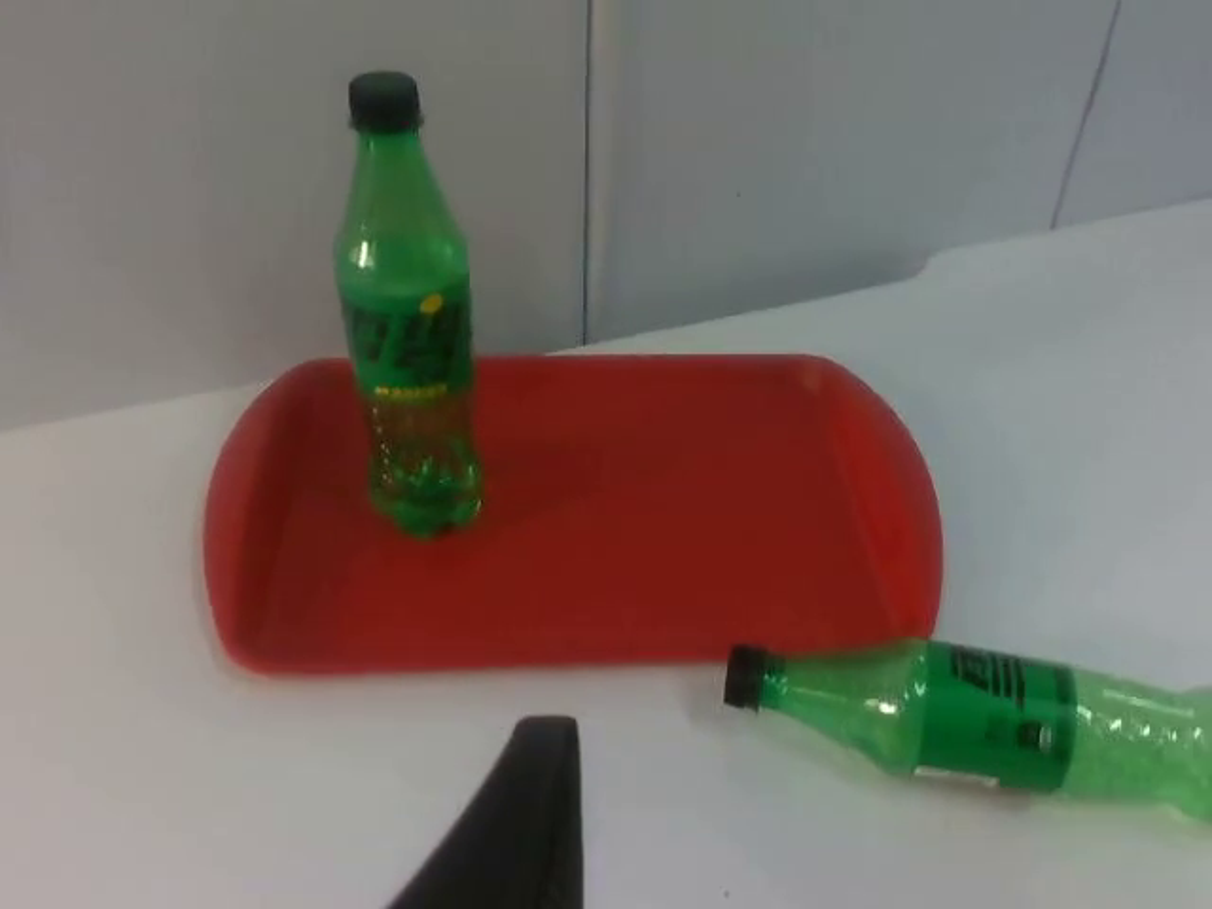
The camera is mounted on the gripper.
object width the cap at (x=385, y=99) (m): 0.029
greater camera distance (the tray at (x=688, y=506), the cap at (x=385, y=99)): tray
